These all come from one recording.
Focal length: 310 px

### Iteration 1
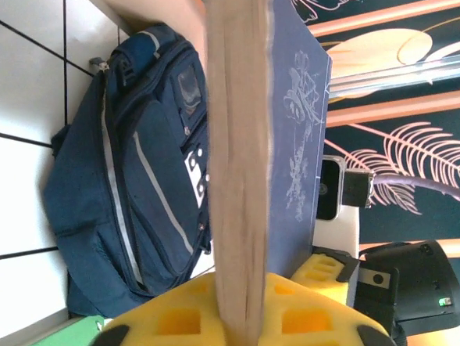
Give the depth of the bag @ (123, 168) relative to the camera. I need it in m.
~0.318 metres

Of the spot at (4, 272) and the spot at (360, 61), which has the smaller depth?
The spot at (4, 272)

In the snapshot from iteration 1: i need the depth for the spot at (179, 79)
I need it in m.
~0.504 metres

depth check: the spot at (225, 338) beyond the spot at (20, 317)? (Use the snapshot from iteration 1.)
Nope


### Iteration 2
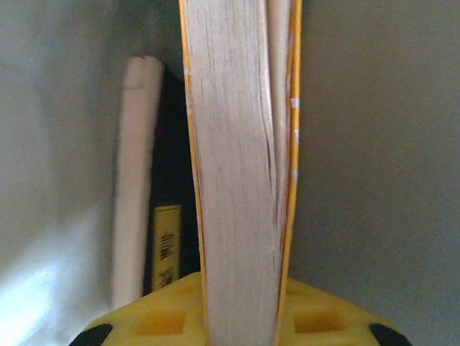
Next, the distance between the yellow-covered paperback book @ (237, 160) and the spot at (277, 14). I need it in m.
~0.025 metres

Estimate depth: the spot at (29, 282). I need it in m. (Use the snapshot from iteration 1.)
~0.265 metres


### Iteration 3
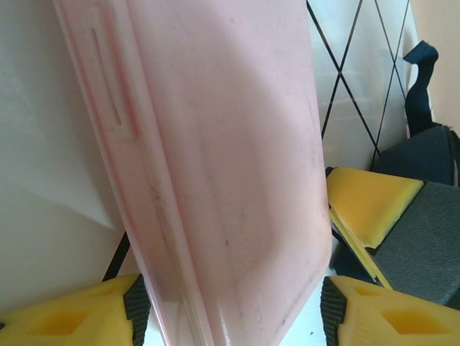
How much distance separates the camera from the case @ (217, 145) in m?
~0.086 metres

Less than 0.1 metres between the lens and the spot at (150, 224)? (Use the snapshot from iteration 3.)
Yep

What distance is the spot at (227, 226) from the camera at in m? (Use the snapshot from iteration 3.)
~0.090 metres


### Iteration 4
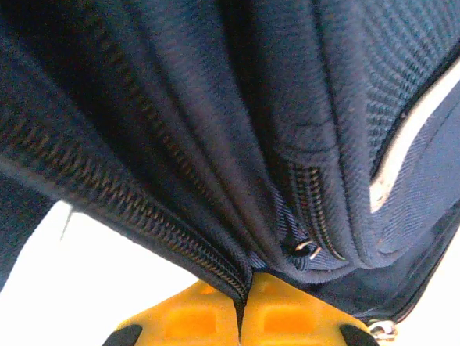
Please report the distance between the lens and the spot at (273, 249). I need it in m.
~0.084 metres

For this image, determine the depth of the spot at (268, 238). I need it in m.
~0.082 metres

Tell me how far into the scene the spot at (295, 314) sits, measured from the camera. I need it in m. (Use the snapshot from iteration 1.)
~0.070 metres


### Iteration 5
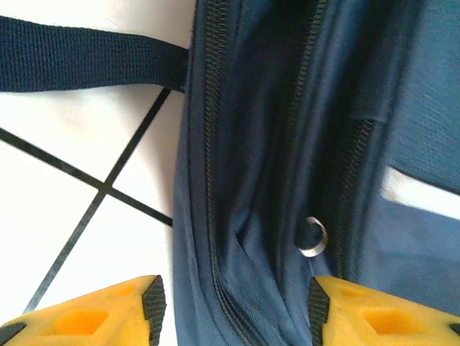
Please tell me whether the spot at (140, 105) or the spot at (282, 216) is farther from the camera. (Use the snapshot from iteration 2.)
The spot at (140, 105)

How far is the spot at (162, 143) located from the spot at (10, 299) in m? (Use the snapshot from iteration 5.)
~0.086 metres

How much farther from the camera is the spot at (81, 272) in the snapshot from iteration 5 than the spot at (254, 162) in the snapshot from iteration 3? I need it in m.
0.033 metres

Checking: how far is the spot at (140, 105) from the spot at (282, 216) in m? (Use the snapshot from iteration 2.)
~0.106 metres

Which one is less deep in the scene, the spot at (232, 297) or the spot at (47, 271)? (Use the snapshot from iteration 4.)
The spot at (232, 297)

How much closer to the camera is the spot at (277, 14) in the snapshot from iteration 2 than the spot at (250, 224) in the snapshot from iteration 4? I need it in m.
0.026 metres

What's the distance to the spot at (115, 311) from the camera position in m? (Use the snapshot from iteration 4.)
~0.136 metres

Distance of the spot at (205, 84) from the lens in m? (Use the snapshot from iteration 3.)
~0.082 metres

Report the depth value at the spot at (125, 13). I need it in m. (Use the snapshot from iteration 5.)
~0.127 metres

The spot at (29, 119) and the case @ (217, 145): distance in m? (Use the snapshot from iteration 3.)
~0.048 metres

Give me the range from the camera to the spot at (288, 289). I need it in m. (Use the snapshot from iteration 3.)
~0.116 metres

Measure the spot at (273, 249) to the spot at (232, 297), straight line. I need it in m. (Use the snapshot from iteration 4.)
~0.018 metres

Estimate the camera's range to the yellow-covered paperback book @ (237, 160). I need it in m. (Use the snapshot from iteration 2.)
~0.054 metres

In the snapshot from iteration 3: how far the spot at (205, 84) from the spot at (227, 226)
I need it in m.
~0.040 metres

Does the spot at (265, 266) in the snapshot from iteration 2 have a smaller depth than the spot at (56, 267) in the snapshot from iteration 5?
Yep

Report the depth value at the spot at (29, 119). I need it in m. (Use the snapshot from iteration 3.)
~0.077 metres

